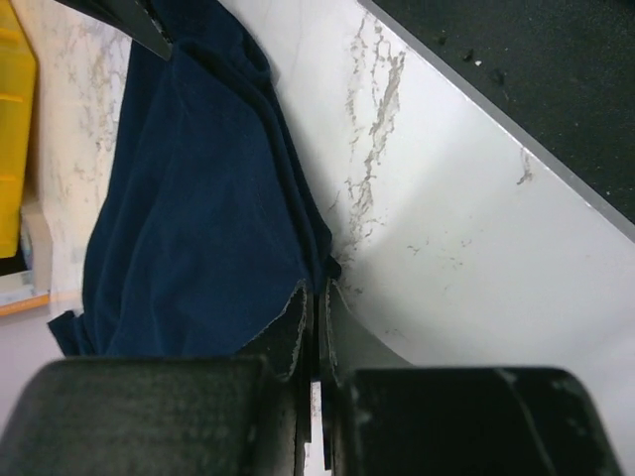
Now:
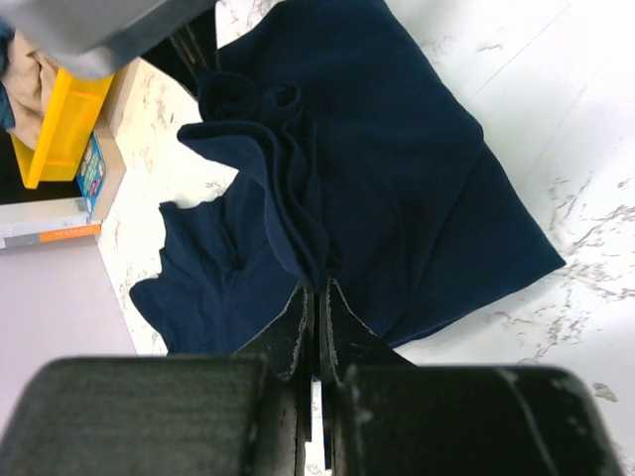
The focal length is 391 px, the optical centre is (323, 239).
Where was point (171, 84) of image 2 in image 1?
[61, 159]
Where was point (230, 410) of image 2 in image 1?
on the gripper
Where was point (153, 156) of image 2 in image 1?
[63, 227]
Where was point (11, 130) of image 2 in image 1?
out of view
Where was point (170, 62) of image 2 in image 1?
moved
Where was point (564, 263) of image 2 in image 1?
hidden
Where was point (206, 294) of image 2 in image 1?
hidden
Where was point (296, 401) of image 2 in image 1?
on the gripper
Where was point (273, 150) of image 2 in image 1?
moved
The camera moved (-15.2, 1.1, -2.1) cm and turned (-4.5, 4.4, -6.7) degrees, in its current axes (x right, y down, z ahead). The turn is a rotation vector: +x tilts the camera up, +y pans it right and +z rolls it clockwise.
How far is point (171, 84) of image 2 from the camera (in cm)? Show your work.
Match in image 1: (61, 159)
Lens distortion: small
Without the rotation = (61, 159) rotated by (4.5, -4.4, 6.7) degrees = (22, 86)
Disparity in x = 22 - 171 = -149 px
Pixels from centre = 22 - 323 = -301 px
Depth = (focal length * move right - pixels from centre * move ahead) / disparity = (391 * (-15.2) - (-301) * (-2.1)) / (-149) = (-5943.2 - 632.1) / (-149) = -6575.3 / (-149) = 44.1 cm
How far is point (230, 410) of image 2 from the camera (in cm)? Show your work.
Match in image 1: it moves with the camera, so can't triangulate
Estimated depth: about 3.2 cm
